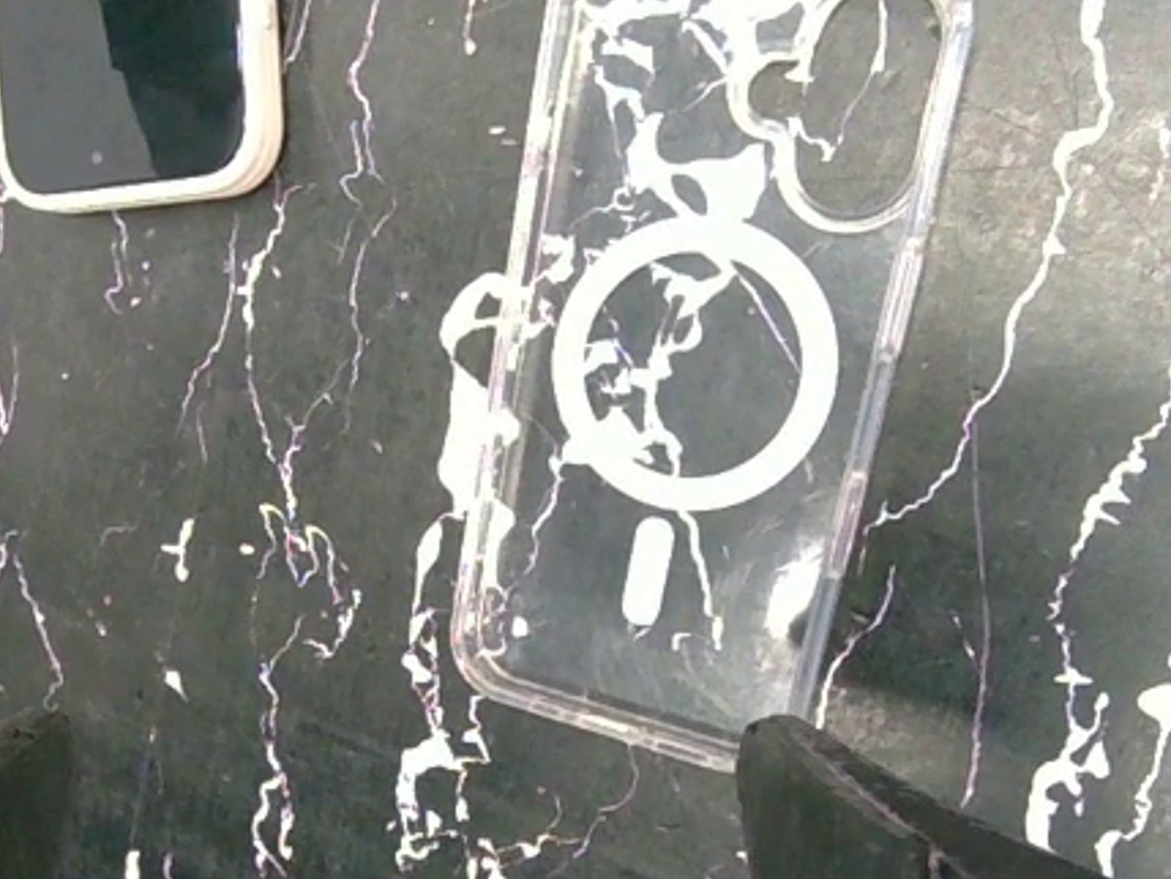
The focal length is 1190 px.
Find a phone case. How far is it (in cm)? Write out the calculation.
Position in the image: (697, 339)
Edge pixels: (508, 285), (890, 370)
Size in pixels = sqrt((890 - 508)^2 + (370 - 285)^2) = 391 px
True size ≈ 7.7 cm
Depth = focal length * true size / size in pixels = 1190 * 7.7 / 391 = 23.4 cm
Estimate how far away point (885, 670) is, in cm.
22.7
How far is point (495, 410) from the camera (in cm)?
25.2
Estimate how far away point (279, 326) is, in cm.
27.0
